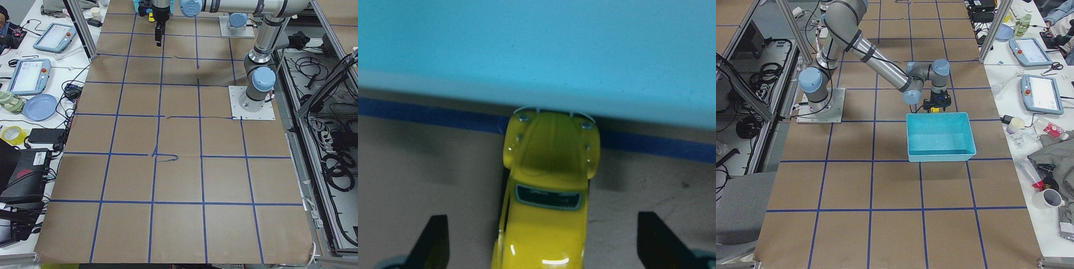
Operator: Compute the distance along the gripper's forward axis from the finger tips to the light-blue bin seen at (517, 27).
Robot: Around 0.7 inches.
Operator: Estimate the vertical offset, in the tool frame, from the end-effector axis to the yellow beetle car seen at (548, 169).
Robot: Up by 1.3 inches.
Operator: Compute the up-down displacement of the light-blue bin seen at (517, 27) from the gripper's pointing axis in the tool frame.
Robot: Up by 4.0 inches.
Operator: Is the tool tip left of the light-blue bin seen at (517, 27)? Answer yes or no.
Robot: No.
